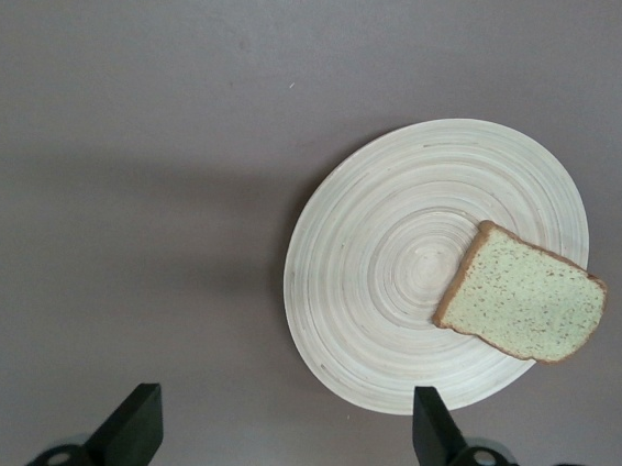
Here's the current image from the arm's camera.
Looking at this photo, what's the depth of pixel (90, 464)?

103 millimeters

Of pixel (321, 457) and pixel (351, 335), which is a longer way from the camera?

Pixel (321, 457)

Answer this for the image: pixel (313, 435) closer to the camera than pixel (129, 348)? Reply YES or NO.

NO

